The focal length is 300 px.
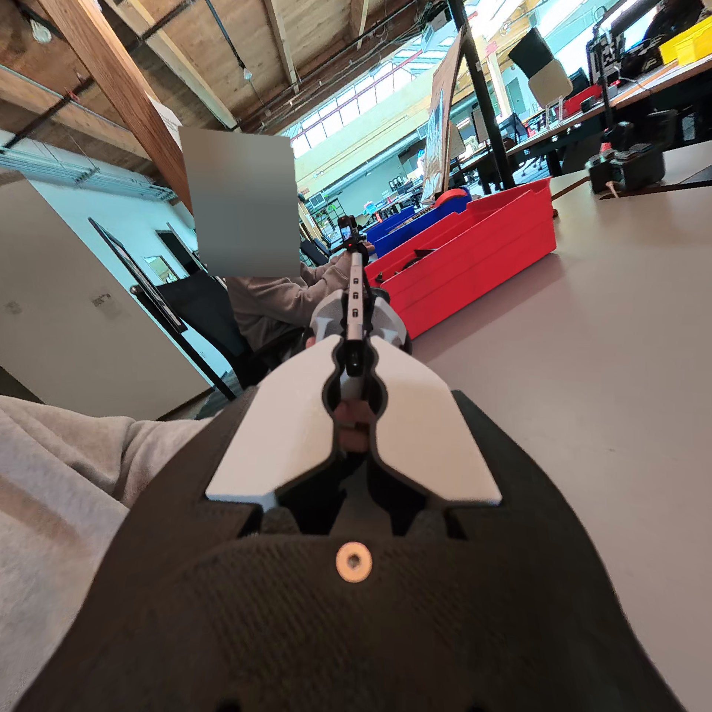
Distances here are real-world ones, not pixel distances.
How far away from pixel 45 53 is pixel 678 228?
15.344ft

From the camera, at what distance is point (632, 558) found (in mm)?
141

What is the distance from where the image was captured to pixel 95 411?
4048 mm

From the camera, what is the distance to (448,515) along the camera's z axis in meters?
0.063

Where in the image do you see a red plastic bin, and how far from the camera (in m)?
(481, 246), 0.422 m

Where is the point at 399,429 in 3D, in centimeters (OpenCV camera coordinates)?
(1.2, 2.0, 8.2)

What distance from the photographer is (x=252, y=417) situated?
0.084m

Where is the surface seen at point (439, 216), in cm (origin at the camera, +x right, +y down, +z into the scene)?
(22.7, -37.6, 80.6)

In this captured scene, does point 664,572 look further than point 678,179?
No

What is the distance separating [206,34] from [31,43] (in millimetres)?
1736

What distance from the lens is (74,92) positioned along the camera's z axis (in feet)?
8.610

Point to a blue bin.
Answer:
(416,223)

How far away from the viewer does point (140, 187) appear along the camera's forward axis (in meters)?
4.517

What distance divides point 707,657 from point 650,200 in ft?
1.837

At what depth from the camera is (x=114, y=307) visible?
3.628 m

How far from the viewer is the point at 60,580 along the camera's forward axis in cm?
20.8

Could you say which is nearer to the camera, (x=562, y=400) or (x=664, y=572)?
(x=664, y=572)

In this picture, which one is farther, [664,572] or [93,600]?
[664,572]

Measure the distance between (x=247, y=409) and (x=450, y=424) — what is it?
0.191 feet

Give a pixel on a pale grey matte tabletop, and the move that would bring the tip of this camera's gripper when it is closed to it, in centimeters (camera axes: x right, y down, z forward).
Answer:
(577, 346), offset (20.3, -0.1, 12.7)
